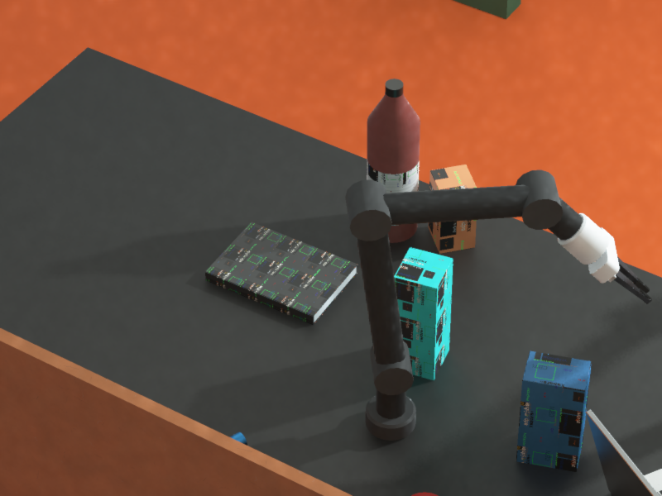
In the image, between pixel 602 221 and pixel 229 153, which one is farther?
pixel 602 221

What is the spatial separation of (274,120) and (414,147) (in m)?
1.841

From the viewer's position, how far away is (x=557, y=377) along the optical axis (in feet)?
10.452

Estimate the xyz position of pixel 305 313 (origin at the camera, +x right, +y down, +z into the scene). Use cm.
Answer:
(-4.1, 10.8, 352.2)

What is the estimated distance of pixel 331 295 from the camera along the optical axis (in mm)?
3553

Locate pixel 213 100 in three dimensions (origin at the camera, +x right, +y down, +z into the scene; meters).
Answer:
(-0.217, -0.274, 3.968)

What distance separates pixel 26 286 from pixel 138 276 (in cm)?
18.9

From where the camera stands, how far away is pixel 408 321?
336.7cm

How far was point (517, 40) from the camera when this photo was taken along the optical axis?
5603 millimetres

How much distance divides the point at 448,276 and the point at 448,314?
3.59 inches

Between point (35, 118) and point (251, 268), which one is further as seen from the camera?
point (35, 118)

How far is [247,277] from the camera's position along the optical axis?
3.585m

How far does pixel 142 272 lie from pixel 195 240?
0.118m

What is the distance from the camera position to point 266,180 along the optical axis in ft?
12.465

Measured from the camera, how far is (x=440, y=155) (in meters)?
5.264

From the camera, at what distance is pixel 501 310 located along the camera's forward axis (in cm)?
355.2

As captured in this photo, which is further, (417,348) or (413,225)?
(413,225)
